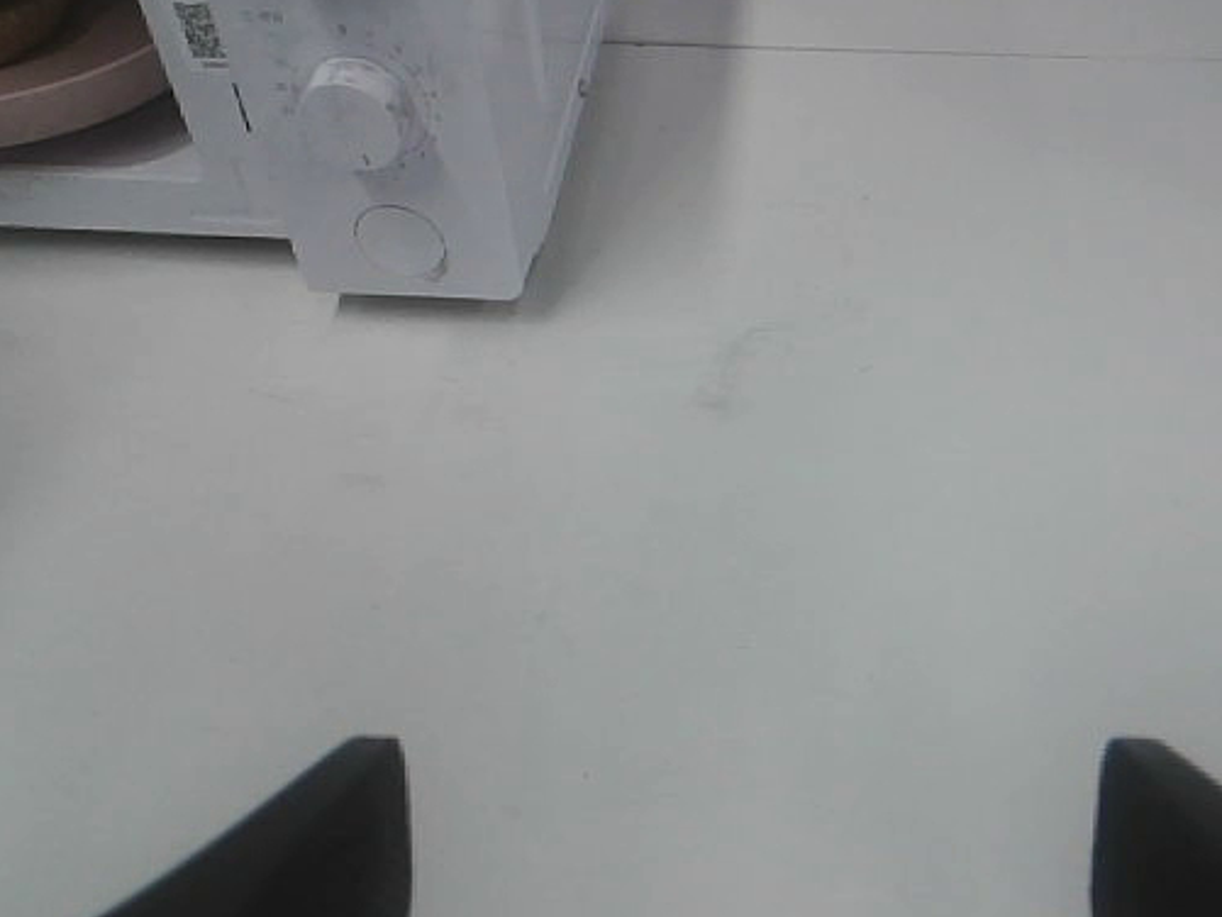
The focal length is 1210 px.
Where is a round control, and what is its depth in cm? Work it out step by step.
Pixel: (357, 106)
Edge pixels: (301, 115), (415, 115)
Size in pixels = 415 − 301 = 114 px
True size ≈ 4.0 cm
Distance from the camera = focal length × true size / size in pixels = 1210 × 4.0 / 114 = 42.5 cm
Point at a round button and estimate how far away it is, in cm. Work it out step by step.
Pixel: (401, 240)
Edge pixels: (357, 236), (444, 247)
Size in pixels = √((444 − 357)² + (247 − 236)²) = 88 px
True size ≈ 3.6 cm
Distance from the camera = focal length × true size / size in pixels = 1210 × 3.6 / 88 = 49.5 cm
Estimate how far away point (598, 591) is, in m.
0.44
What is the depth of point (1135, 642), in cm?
42.3
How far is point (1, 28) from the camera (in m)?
0.54
